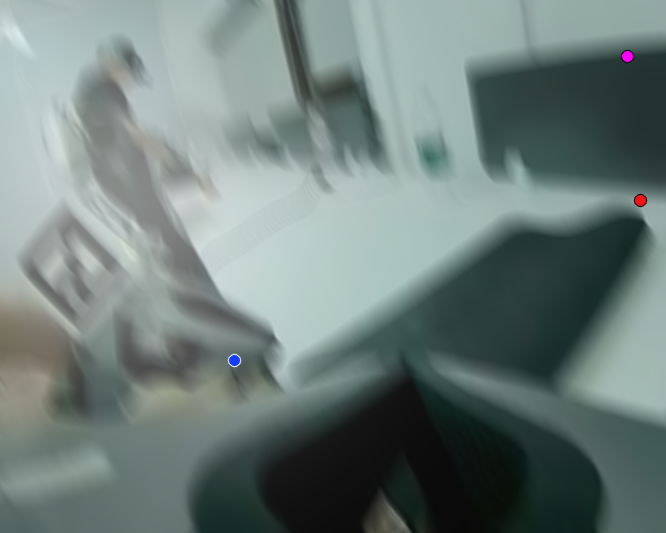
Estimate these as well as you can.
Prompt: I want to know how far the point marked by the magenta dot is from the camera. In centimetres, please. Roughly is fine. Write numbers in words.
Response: Thirty-one centimetres

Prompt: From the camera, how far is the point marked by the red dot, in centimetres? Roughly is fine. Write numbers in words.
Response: Thirty-nine centimetres

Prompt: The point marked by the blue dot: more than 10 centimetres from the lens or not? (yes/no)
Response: Yes

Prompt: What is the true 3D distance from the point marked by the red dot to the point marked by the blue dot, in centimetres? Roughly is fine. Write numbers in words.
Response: Sixty centimetres

